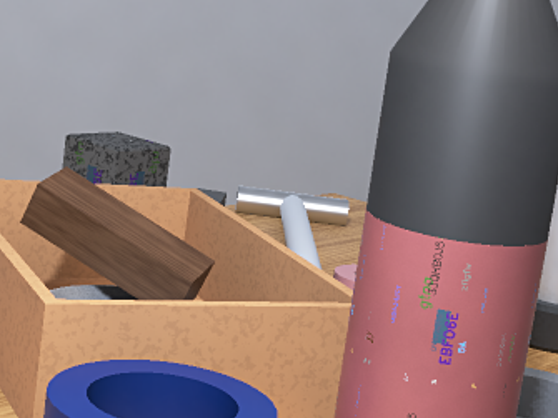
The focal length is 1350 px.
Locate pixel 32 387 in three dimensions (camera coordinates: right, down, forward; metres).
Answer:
(-0.132, 0.095, 0.719)

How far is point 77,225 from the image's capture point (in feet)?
2.91

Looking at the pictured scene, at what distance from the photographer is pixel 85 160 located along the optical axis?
90.27 inches

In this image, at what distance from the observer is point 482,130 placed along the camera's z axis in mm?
605

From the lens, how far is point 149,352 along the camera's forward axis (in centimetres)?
73.5

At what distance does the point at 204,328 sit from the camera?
2.446 feet

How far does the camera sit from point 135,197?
3.363 feet

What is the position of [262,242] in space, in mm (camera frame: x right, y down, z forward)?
(-11, 23, 919)

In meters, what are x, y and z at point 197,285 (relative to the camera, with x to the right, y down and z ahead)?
(-0.054, 0.051, 0.898)

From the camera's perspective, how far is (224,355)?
755mm

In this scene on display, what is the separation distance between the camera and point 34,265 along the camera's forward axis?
1.00 m

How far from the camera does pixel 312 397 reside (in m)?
0.79
